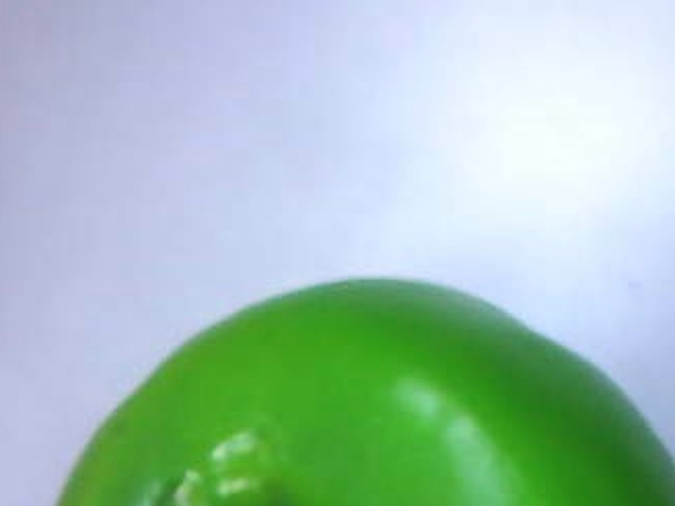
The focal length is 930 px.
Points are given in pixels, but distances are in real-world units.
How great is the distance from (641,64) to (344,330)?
3.78 inches

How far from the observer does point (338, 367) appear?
0.092 metres

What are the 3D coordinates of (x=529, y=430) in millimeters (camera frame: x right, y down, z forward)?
(18, 17, 85)

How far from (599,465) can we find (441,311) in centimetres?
2.4

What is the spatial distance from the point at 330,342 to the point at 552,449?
0.025 metres

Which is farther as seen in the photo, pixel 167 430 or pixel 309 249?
pixel 309 249

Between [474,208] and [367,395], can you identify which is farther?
[474,208]

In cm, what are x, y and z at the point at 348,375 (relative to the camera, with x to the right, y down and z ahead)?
(0.1, 1.2, 9.1)

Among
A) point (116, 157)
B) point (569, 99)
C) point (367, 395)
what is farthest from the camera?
point (116, 157)

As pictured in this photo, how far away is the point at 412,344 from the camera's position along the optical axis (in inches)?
3.63

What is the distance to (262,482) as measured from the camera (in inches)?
3.53

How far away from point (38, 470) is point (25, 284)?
36mm

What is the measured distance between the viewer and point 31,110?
8.01 inches

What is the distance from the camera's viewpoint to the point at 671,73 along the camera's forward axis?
161 mm

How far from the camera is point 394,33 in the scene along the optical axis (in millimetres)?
181

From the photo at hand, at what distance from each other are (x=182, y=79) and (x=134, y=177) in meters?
0.022

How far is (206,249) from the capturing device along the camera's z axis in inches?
7.14

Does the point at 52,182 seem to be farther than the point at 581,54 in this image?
Yes

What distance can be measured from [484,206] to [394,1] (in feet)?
0.153

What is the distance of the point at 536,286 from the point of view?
0.520 feet

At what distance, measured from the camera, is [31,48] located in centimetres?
20.8

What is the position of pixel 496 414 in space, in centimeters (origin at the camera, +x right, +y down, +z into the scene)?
(1.5, 1.5, 8.6)

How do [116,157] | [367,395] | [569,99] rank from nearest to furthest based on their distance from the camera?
[367,395] → [569,99] → [116,157]
